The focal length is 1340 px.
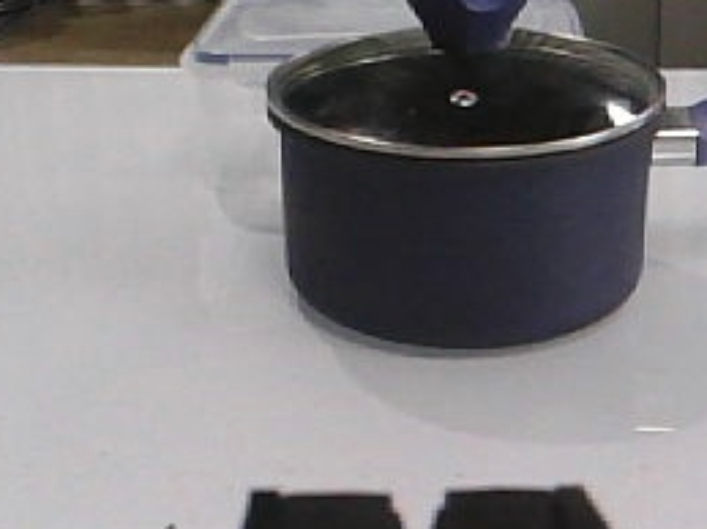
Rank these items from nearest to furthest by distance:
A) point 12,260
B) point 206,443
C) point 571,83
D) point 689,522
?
1. point 689,522
2. point 206,443
3. point 571,83
4. point 12,260

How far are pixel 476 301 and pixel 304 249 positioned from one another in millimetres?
82

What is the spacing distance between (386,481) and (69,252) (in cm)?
25.0

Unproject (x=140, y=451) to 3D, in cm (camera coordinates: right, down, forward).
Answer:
(-7.7, 6.7, 49.0)

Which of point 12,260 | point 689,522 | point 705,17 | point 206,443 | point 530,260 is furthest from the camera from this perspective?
point 705,17

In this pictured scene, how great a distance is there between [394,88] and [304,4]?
218mm

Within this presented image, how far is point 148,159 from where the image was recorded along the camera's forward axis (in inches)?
30.05

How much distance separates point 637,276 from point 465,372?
105mm

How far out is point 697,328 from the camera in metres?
0.569

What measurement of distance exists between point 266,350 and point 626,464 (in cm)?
16.0

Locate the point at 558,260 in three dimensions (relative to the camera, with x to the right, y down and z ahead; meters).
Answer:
(0.083, -0.002, 0.539)

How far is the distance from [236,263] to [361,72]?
4.54 inches

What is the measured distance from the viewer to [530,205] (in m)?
0.522

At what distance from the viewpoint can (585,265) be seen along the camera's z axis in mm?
549

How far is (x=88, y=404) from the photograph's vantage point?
1.711 ft

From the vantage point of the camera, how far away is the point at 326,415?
510 mm

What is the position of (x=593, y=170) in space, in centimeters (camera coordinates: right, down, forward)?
(9.5, -3.7, 52.9)

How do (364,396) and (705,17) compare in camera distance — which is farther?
(705,17)

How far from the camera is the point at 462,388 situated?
52.7 centimetres

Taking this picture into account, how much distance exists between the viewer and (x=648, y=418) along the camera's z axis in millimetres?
503

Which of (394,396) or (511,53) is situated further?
(511,53)

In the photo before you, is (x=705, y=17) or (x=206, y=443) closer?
(x=206, y=443)

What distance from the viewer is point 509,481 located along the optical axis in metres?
0.470
